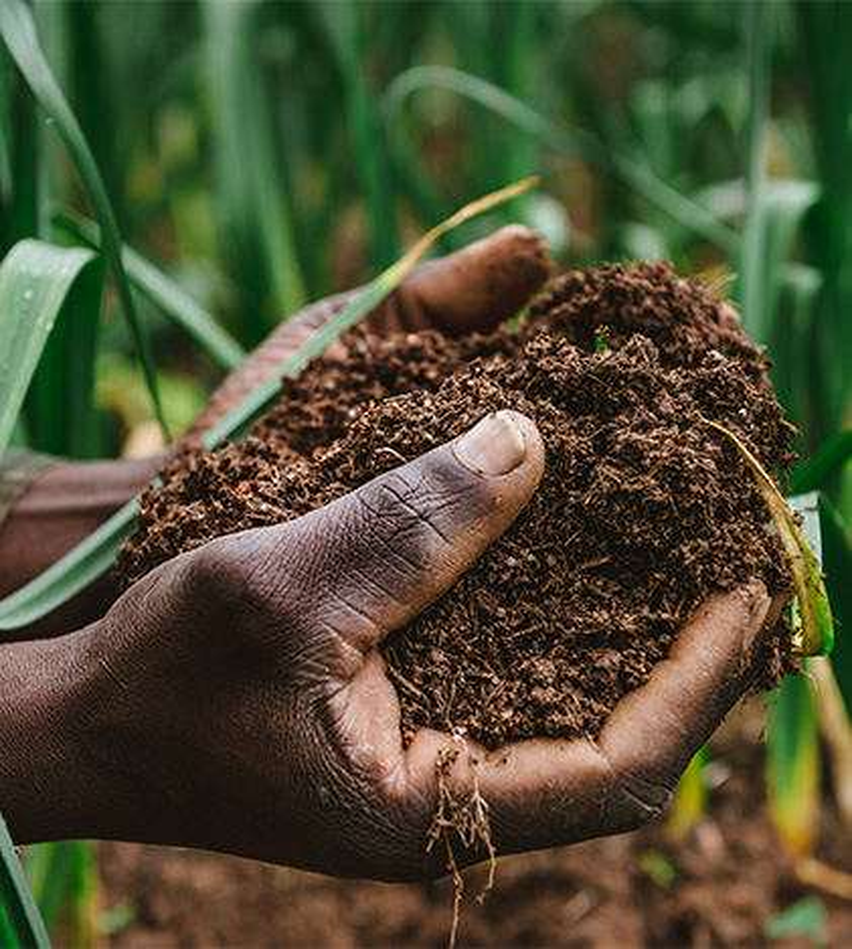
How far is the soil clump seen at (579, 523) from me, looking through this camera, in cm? Around 32cm.
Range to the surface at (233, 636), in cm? The surface at (233, 636) sits about 31cm away.
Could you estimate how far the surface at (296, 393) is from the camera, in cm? I'd say 38cm.
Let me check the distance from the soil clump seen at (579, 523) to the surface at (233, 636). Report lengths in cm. approx 9cm
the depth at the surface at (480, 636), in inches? That's 13in.
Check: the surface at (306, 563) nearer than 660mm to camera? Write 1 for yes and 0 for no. 1
